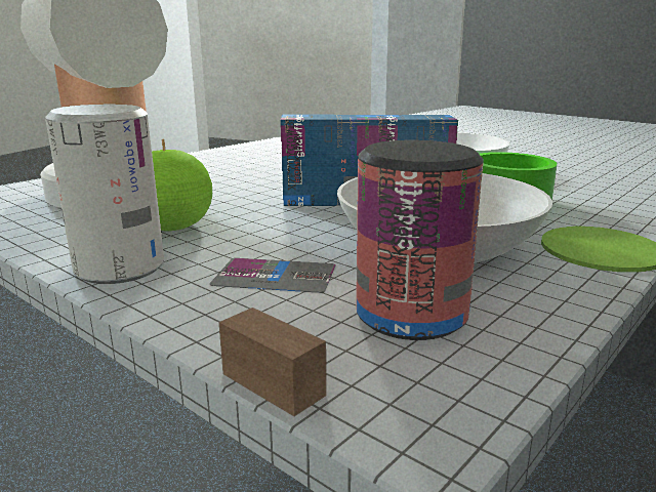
Could you tell me how far apart the block near column 274, row 360 and the can near column 416, row 237 really are in m? Roughly is fine. Leave out the unit.
0.10

For my depth test, please say which of the can near column 416, row 237 and the coaster near column 605, row 249 is the farther object.
coaster

Depth check: which is nearer the camera, the block near column 274, row 360 or the card near column 275, row 275?
block

